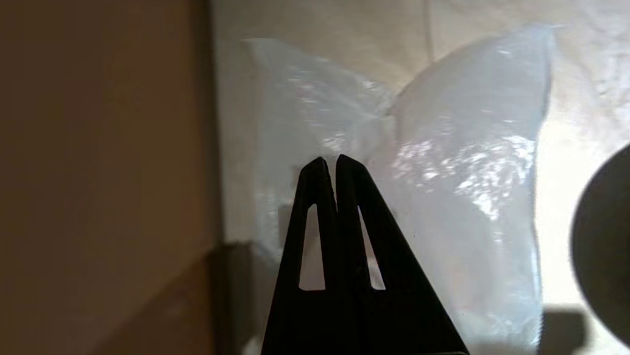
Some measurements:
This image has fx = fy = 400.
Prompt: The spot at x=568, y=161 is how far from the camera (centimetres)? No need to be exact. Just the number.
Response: 47

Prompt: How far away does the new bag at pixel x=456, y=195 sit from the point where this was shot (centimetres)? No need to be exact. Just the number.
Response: 49

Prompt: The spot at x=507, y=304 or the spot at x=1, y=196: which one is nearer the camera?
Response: spot at x=1, y=196

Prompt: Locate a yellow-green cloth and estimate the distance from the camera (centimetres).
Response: Not in frame.

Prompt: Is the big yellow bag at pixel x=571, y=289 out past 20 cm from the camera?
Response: Not in the image.

